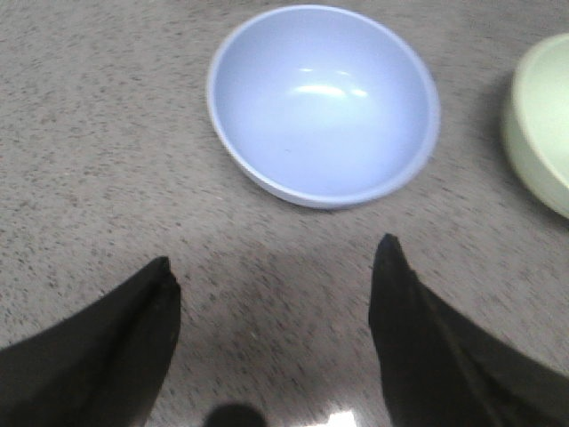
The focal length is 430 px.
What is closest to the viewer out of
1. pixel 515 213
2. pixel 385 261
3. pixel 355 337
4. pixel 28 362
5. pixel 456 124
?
pixel 28 362

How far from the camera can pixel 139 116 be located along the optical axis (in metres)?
0.303

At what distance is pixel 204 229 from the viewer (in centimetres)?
27.5

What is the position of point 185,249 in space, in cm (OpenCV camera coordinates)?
(-6.2, 3.4, 26.9)

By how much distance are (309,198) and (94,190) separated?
143 millimetres

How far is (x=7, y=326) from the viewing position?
0.800 feet

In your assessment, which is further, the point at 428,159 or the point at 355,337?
the point at 428,159

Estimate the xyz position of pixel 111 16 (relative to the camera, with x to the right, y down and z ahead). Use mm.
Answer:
(-132, -135, 335)

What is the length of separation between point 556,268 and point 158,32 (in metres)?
0.324

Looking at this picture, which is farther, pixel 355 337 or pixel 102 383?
pixel 355 337

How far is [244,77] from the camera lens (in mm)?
282

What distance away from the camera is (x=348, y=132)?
30.4 cm

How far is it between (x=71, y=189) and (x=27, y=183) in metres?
0.028

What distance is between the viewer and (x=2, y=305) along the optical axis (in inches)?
9.77

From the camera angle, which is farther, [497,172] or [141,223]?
[497,172]

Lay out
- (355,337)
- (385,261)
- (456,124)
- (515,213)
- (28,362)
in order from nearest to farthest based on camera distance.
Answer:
(28,362) → (385,261) → (355,337) → (515,213) → (456,124)

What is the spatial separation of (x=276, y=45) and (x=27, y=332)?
0.226 meters

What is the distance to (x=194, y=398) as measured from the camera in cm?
23.8

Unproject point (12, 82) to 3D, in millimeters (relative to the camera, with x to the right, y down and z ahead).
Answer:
(-190, -77, 305)

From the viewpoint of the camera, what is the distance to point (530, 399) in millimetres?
63

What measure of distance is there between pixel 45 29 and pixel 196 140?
14.6 cm

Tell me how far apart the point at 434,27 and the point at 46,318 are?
34.6 centimetres

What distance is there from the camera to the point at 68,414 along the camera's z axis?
66mm
